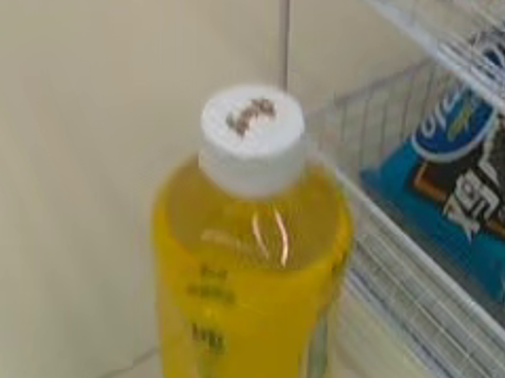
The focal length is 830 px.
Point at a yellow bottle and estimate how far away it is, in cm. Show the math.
Location: (248, 288)
Edges: (156, 258), (339, 287)
Apparent size = √((339 − 156)² + (287 − 258)²) = 185 px
Physical size ≈ 5.6 cm
Distance from the camera = focal length × physical size / apparent size = 830 × 5.6 / 185 = 25.1 cm
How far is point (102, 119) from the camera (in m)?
0.456
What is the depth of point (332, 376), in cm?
33.1
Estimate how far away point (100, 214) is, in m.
0.405
